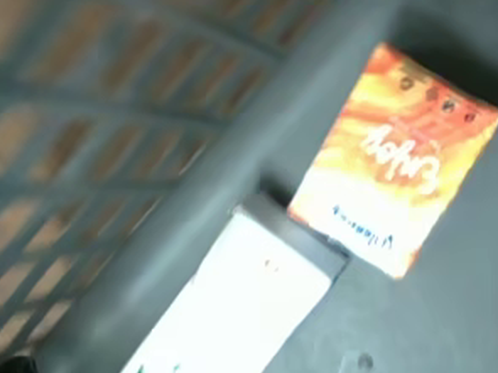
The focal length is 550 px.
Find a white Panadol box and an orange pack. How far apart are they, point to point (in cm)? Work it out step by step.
White Panadol box: pixel (267, 274), depth ≈ 22.3 cm
Orange pack: pixel (412, 130), depth ≈ 19.6 cm
Difference across the image ≈ 7.7 cm
Depth difference = 22.3 − 19.6 = 2.7 cm
Straight-line distance = √(difference across the image² + depth difference²) = √(7.7² + 2.7²) = 8.2 cm
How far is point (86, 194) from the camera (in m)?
0.192
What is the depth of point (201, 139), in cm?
22.4
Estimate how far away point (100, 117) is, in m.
0.161
